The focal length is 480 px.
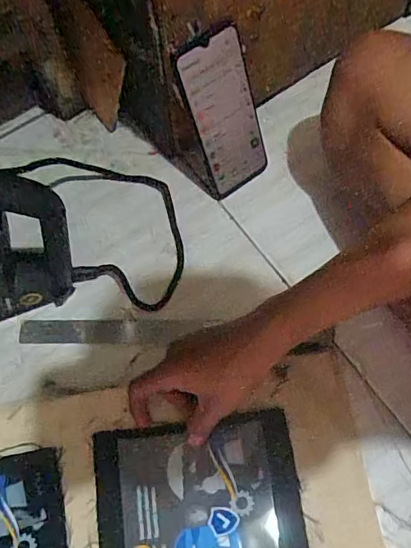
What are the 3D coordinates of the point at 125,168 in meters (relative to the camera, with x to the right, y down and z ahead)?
(-0.091, -0.116, 0.578)

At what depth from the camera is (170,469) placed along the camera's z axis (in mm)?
403

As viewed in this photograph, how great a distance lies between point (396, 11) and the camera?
62.1cm

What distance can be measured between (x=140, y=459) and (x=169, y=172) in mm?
323

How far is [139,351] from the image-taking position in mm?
479

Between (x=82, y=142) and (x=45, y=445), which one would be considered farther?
(x=82, y=142)

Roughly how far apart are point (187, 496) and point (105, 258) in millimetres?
260

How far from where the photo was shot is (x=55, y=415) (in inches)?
17.01

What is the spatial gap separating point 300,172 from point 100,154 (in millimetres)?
230

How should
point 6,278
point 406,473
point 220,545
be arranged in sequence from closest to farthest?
point 220,545, point 406,473, point 6,278

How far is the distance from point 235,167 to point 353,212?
135 mm

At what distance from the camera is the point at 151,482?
40.1cm

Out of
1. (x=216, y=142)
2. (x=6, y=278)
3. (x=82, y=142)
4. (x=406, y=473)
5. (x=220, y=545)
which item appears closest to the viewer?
(x=220, y=545)

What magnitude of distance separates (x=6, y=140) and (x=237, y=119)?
278 millimetres

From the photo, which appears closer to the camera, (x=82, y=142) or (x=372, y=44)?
(x=372, y=44)

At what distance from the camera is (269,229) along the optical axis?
21.00 inches

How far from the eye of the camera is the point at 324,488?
39.8 cm

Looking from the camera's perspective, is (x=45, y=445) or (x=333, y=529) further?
(x=45, y=445)

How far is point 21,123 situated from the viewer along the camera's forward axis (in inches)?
23.94

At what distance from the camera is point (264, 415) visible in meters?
0.422

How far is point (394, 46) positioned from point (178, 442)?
1.251 feet

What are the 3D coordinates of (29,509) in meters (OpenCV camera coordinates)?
(-0.153, 0.205, 0.396)

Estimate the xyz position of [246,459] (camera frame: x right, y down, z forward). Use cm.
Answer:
(3.6, 16.4, 40.5)
